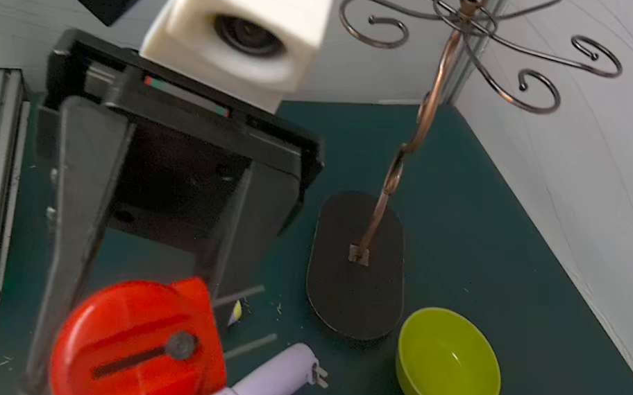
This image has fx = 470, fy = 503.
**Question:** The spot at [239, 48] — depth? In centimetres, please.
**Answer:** 11.3

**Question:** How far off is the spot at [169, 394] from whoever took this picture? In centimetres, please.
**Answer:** 11.2

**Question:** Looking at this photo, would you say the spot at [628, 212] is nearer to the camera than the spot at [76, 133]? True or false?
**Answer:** False

